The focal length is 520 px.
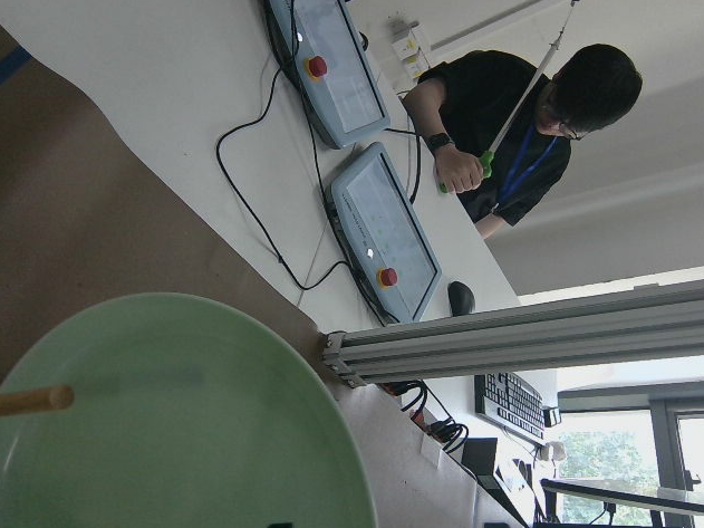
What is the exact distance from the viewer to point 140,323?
0.679ft

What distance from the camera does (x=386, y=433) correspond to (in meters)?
0.634

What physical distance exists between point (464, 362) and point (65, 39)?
0.493m

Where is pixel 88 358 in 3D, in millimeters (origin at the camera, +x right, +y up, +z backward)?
(-105, -38, -207)

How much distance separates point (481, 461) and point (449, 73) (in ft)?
3.273

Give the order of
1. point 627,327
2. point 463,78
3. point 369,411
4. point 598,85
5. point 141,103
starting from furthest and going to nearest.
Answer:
point 463,78, point 598,85, point 369,411, point 141,103, point 627,327

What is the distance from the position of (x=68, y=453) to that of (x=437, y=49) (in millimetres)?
2398

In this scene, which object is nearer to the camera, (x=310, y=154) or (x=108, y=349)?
(x=108, y=349)

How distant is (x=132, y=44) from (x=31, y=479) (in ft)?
1.639

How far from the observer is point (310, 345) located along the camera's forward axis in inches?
21.41

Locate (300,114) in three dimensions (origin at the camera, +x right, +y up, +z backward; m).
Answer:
(-0.080, 0.233, -0.813)

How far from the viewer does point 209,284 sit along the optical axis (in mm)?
452

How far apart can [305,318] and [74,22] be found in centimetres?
37.3

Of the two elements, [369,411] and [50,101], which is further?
[369,411]

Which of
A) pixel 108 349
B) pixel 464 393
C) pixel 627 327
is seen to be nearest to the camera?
pixel 108 349

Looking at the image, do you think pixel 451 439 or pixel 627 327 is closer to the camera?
pixel 627 327

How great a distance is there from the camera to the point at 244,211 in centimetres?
66.2

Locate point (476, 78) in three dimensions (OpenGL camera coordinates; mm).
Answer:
(342, 507, -1425)

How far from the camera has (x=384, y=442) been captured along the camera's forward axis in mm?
626

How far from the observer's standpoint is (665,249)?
219.6cm

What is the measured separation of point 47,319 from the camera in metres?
0.336

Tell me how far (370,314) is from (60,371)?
0.679m

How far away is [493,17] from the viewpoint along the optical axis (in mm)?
2162
